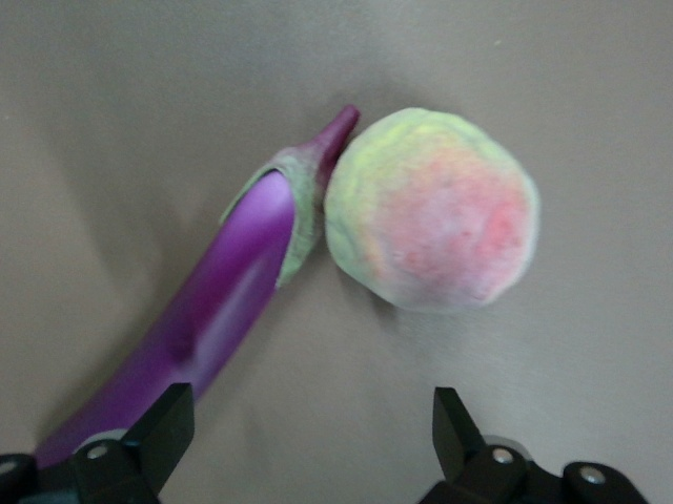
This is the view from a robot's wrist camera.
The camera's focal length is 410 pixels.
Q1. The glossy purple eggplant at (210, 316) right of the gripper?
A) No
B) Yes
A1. A

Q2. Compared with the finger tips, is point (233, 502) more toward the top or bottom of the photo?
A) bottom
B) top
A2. A

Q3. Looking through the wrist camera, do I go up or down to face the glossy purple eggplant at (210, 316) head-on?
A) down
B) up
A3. B

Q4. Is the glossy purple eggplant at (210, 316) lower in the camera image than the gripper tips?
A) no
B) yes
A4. A

